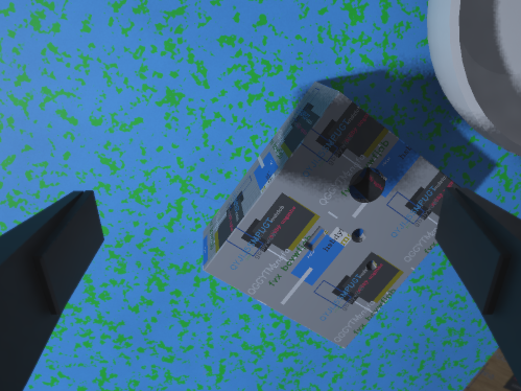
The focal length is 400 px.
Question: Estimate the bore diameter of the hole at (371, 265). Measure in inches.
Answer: 0.2

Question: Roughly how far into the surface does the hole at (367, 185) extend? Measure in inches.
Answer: 0.8

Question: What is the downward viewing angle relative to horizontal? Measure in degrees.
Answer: 66

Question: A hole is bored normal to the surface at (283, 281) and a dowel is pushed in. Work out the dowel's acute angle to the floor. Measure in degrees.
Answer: 90

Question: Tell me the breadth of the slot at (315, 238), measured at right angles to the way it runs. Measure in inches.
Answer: 0.2

